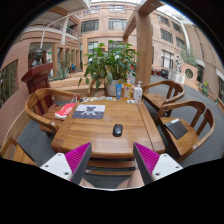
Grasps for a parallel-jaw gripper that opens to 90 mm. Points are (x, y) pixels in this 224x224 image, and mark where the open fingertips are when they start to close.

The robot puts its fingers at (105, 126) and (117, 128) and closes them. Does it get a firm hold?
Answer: No

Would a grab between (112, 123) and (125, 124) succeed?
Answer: No

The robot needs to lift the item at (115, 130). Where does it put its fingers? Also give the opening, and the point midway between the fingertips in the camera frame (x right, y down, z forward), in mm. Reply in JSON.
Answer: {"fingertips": [[111, 129], [123, 131]], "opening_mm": 77, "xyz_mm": [34, 117, 534]}

